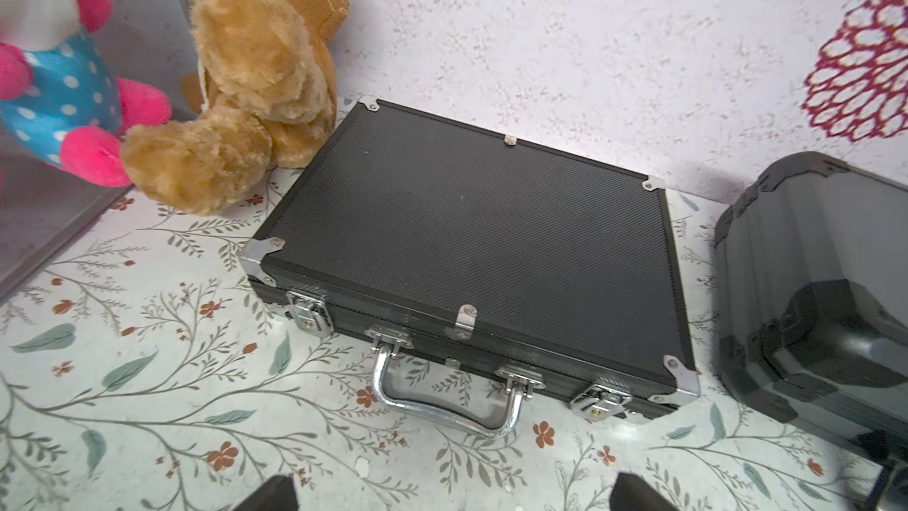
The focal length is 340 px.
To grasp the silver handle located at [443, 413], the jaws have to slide left.
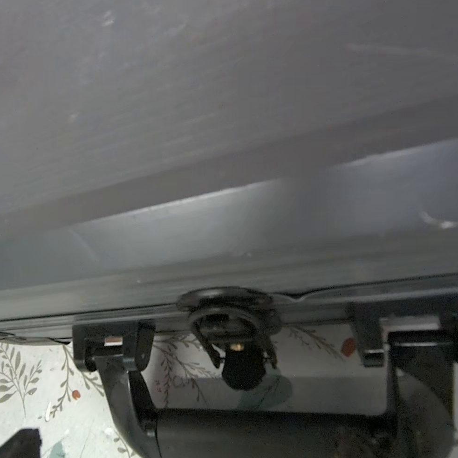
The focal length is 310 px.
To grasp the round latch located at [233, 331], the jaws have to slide right.
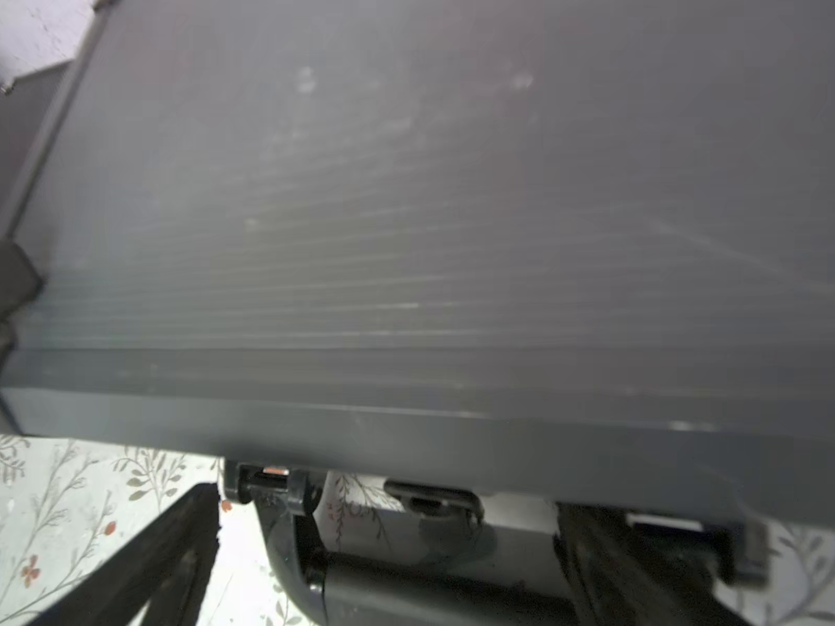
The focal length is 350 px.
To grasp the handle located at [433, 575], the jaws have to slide right.
